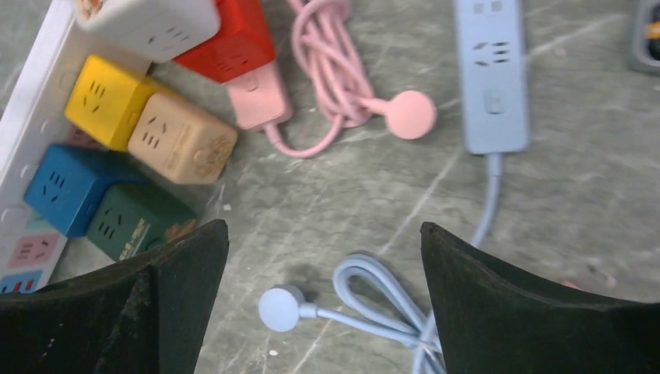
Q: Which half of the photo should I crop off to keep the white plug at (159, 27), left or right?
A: Right
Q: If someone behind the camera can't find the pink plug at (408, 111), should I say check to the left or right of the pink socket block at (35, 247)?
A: Right
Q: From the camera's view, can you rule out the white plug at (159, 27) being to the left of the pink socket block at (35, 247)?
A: Yes
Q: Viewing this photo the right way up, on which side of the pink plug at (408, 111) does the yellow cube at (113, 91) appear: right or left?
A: Left
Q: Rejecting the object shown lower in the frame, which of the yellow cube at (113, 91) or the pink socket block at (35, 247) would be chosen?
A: The yellow cube
